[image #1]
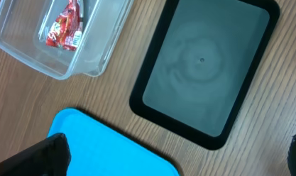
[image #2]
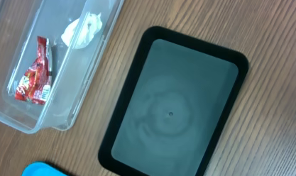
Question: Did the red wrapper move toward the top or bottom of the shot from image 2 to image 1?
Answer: top

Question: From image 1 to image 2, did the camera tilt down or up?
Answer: up

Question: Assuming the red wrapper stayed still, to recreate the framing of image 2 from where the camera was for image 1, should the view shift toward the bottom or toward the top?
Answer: toward the top

